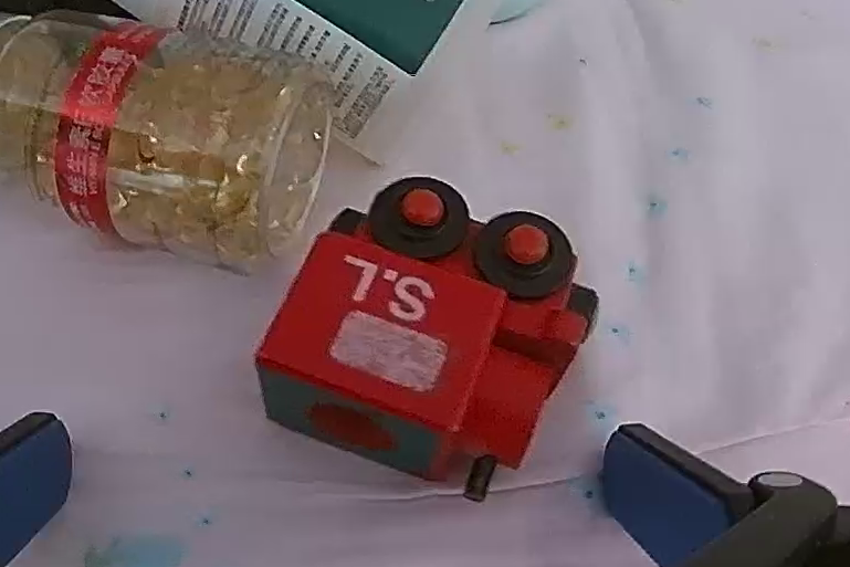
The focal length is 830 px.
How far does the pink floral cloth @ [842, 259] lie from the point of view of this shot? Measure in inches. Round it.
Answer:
Roughly 7 inches.
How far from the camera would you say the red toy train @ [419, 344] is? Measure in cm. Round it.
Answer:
Roughly 14 centimetres.
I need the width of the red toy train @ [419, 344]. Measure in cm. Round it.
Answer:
Roughly 5 centimetres.
